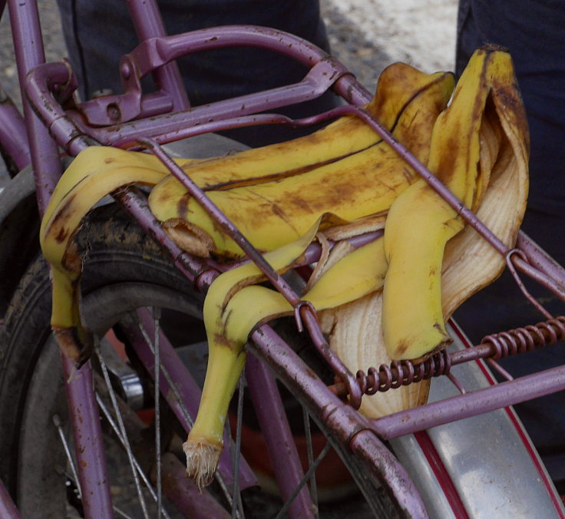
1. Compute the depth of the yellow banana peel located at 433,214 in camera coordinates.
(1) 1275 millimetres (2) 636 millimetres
2
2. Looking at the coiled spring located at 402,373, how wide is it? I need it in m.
0.010 metres.
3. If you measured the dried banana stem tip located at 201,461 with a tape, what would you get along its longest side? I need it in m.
0.020 metres.
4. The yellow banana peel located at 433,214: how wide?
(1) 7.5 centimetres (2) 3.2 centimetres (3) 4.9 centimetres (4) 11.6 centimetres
2
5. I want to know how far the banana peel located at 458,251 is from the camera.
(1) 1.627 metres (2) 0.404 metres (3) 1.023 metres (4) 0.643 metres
4
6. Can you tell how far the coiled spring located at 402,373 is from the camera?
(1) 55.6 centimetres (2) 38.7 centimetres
1
